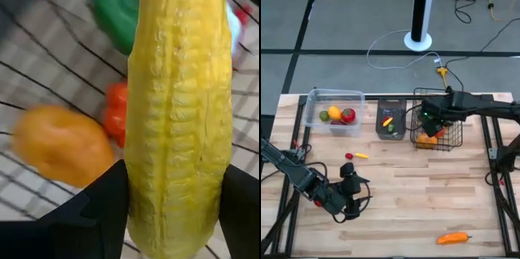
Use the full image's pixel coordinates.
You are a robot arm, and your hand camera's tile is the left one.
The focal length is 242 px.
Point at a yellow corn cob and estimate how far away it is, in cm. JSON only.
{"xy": [172, 111], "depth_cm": 7.8}
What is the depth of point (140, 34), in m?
0.081
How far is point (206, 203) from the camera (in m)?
0.088
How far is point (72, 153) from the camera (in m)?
0.198
